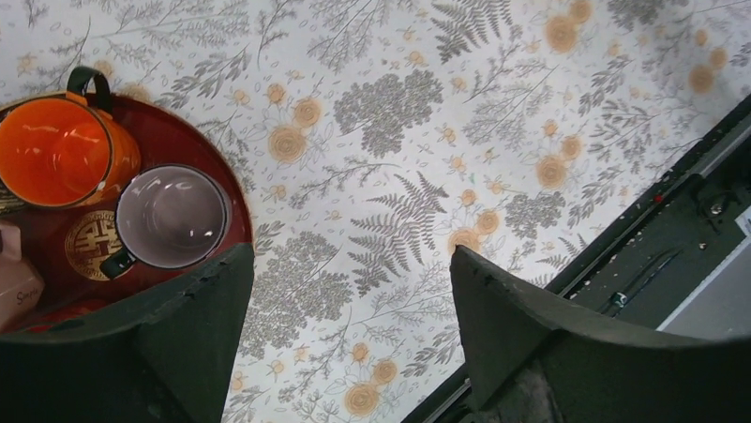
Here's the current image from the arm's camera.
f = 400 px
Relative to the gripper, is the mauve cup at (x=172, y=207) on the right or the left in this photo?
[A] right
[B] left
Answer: B
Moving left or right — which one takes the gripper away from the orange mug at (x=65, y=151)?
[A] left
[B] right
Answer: B
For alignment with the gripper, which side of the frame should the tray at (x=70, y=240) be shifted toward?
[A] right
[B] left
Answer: A
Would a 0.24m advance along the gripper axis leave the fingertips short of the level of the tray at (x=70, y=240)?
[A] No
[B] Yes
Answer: A
